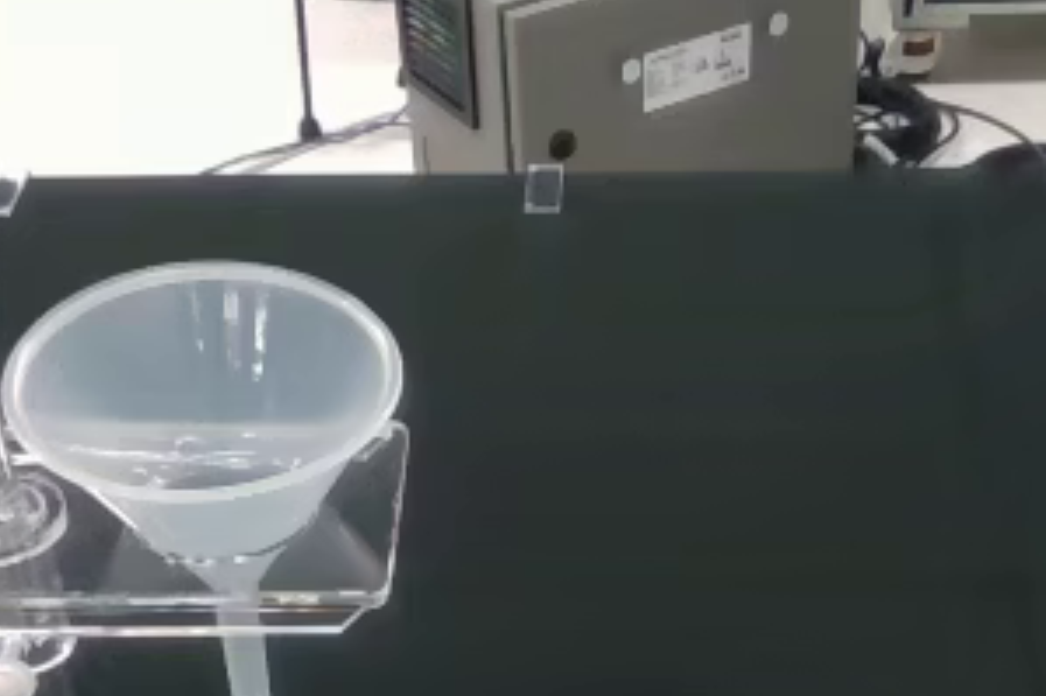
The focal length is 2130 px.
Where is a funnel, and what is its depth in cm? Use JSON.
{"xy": [208, 435], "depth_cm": 51.5}
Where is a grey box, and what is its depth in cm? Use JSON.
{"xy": [645, 40], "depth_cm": 210.8}
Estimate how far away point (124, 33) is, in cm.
288.9
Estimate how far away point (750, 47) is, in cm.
219.3
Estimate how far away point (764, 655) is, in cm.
77.4
